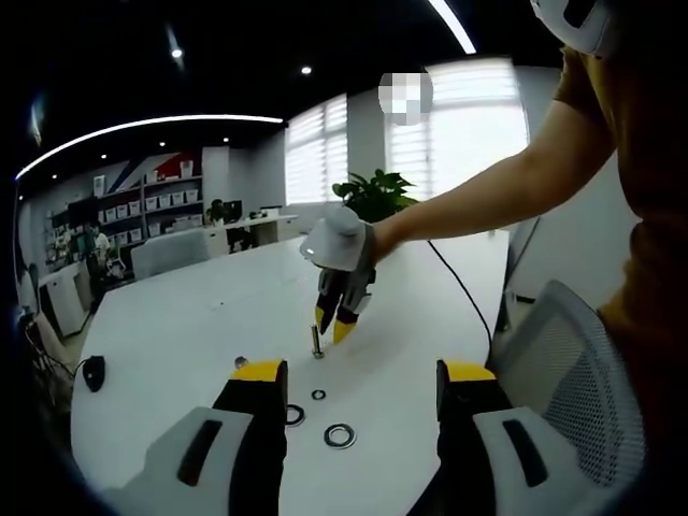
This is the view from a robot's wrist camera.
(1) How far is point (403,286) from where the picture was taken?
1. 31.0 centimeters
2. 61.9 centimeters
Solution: 2
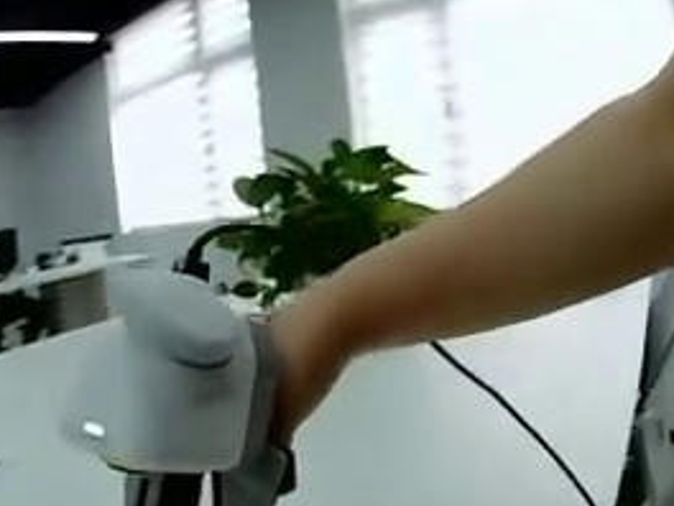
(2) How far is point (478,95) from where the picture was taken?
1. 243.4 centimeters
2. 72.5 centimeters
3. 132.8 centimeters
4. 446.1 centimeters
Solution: 1
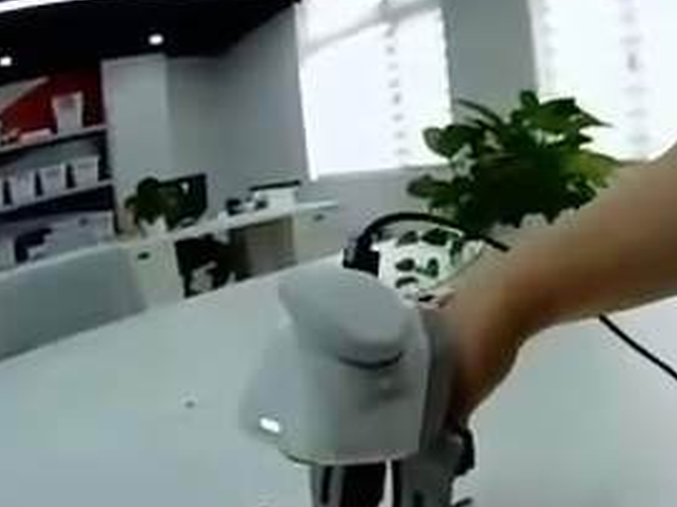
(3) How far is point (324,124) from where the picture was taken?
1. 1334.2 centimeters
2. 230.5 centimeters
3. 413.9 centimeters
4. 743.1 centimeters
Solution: 3
